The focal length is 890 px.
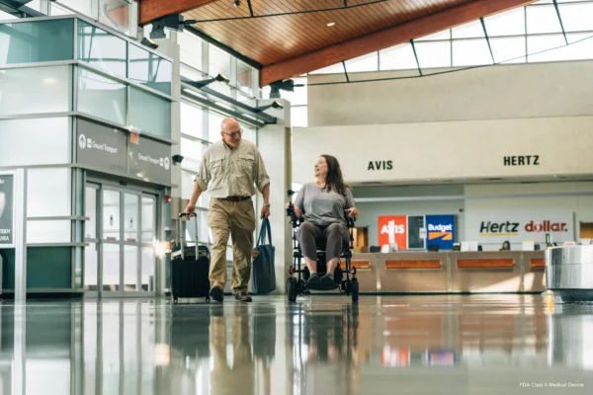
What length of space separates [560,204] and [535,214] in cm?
74

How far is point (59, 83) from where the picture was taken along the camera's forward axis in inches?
543

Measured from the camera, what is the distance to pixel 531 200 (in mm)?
24812

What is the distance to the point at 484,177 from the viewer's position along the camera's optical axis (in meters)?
23.5

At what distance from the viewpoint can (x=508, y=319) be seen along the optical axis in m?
3.30

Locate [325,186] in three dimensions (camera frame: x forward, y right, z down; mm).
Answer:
(7914, 259, -101)

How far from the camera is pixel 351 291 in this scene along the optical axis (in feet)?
26.3

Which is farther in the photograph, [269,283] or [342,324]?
[269,283]

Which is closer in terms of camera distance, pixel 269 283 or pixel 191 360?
pixel 191 360

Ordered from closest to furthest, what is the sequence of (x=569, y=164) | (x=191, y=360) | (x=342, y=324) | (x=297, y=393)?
(x=297, y=393) → (x=191, y=360) → (x=342, y=324) → (x=569, y=164)

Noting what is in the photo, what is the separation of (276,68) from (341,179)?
52.1 ft

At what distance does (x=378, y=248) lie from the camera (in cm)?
2133

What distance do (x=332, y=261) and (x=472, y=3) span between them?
15.5 meters

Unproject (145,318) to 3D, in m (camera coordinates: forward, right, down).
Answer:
(3.74, -0.63, 0.51)

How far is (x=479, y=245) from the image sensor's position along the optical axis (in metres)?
22.3

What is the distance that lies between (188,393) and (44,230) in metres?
13.4

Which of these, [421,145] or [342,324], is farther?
[421,145]

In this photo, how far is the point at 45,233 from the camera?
13852 millimetres

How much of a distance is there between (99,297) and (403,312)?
1091 centimetres

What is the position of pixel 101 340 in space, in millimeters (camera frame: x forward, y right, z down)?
(2129, -467, 342)

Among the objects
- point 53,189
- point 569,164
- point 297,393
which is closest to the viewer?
point 297,393

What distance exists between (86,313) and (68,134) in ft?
31.0

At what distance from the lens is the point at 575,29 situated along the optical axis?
2327 centimetres
